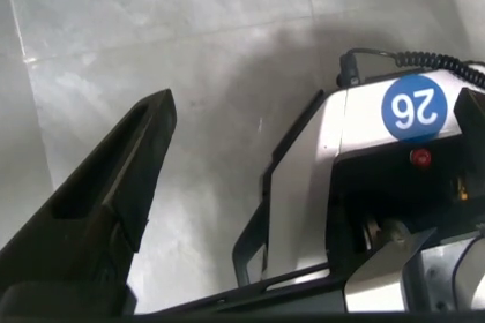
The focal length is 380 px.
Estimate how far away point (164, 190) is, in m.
0.744
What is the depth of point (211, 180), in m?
0.751
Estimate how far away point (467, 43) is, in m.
0.801
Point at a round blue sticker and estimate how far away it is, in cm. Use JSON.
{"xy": [415, 102], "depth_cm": 52.9}
